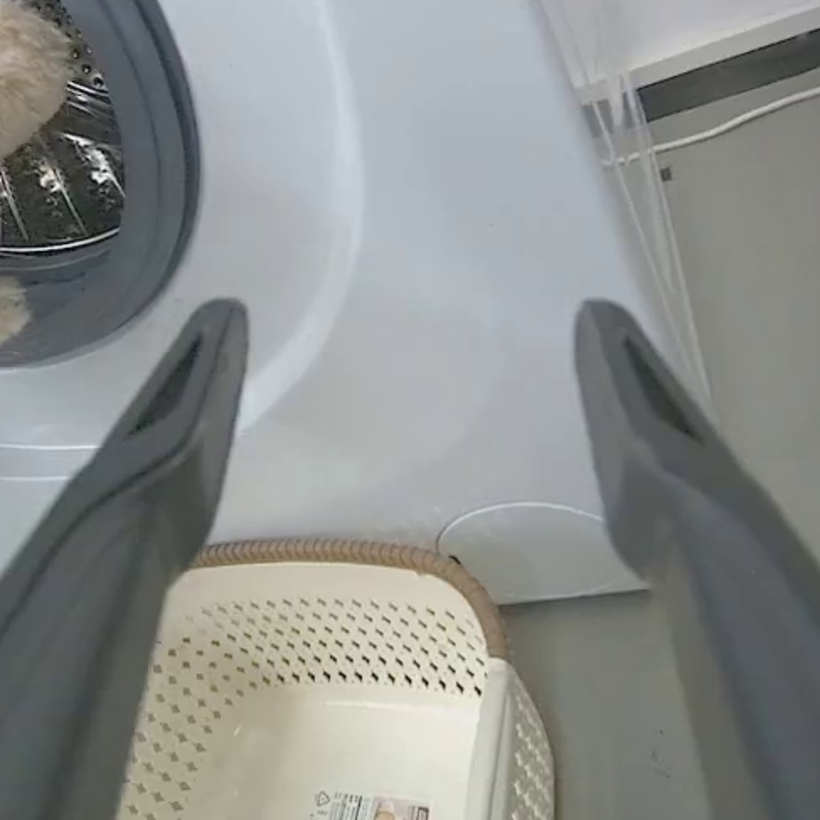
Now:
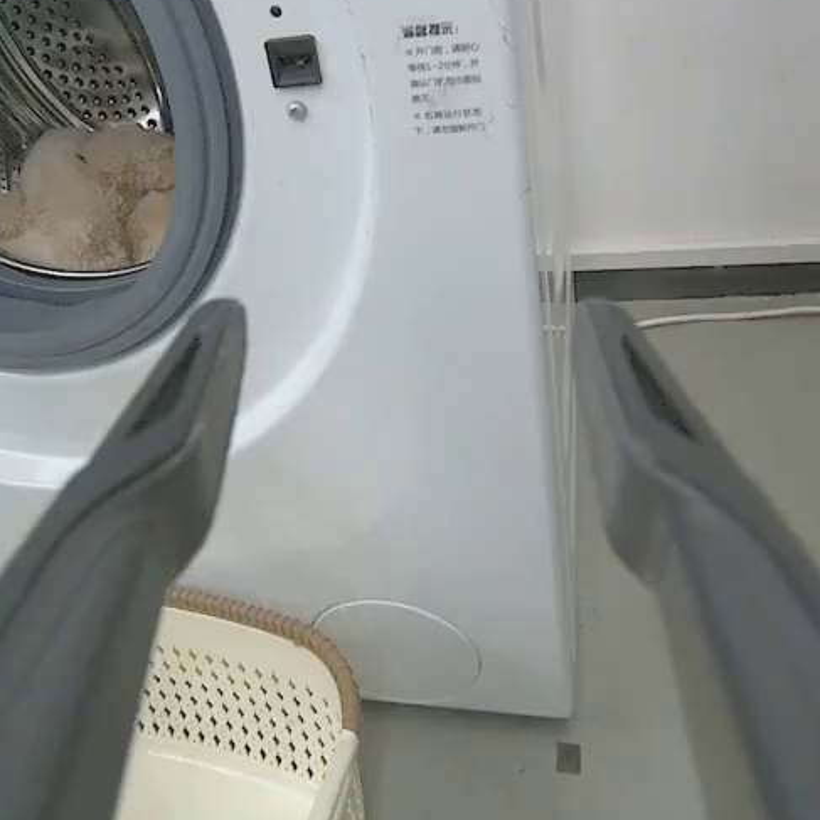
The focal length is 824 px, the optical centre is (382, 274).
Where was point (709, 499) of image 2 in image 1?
on the gripper
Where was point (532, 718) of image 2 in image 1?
hidden
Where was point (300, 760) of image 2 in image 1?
[464, 681]
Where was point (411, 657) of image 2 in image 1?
[552, 555]
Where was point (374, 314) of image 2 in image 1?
[387, 194]
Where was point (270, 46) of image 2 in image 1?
out of view
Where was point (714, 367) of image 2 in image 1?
out of view
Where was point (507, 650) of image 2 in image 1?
hidden
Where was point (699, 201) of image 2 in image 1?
out of view
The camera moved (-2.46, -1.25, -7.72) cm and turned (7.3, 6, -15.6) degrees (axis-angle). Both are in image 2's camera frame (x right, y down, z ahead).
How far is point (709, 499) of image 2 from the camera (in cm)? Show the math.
In image 1: it moves with the camera, so can't triangulate
Estimated depth ≈ 8.0 cm
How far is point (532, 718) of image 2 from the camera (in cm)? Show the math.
In image 1: hidden, so can't triangulate
Estimated depth ≈ 57.9 cm
